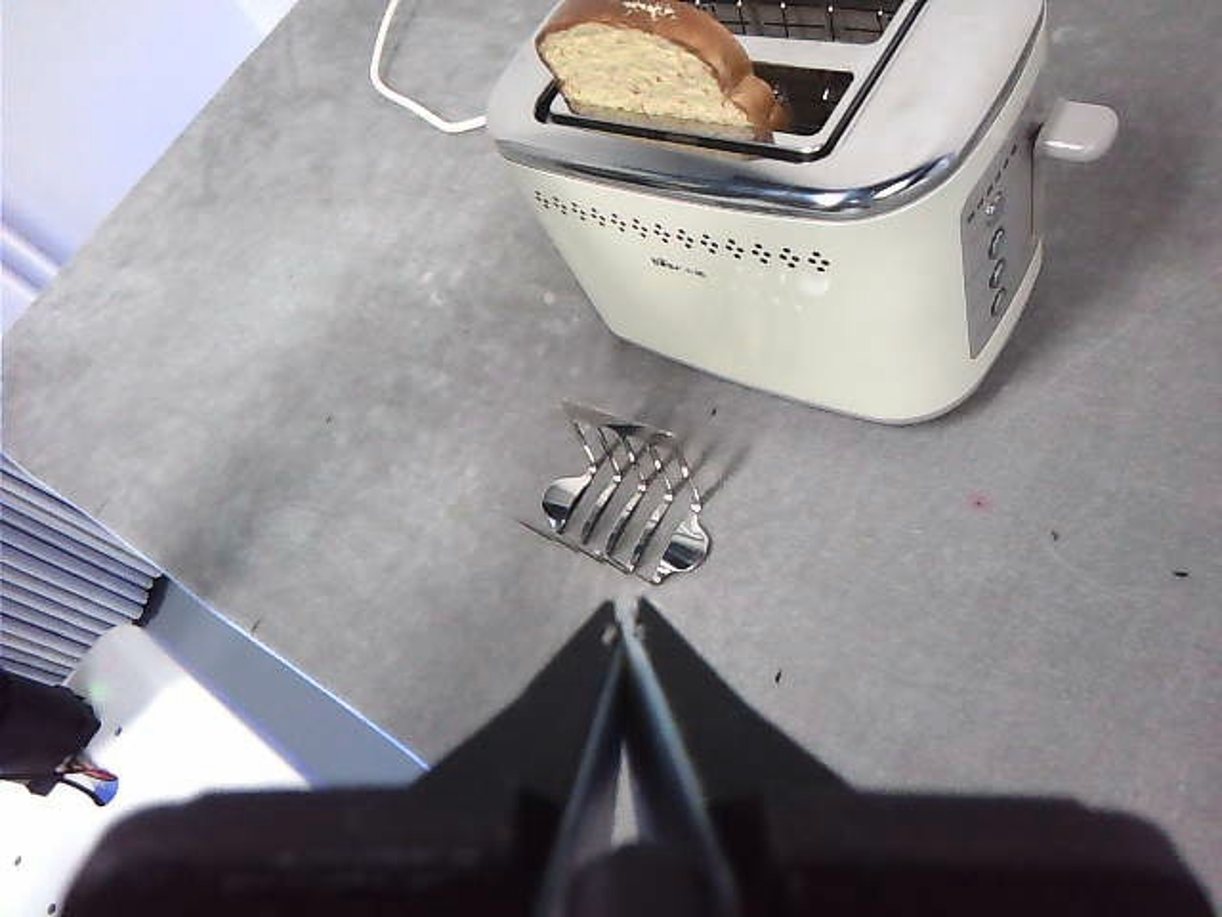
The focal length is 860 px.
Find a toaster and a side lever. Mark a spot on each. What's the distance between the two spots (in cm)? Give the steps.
Toaster: at (802, 287), depth: about 38.0 cm
Side lever: at (1079, 128), depth: about 35.6 cm
Difference in the image plane: about 12.5 cm
Depth difference = 38.0 - 35.6 = 2.4 cm
Straight-line distance = sqrt(difference in the image plane^2 + depth difference^2) = sqrt(12.5^2 + 2.4^2) = 12.7 cm
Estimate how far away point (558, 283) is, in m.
0.63
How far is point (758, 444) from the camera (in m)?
0.50
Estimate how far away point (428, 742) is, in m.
0.49
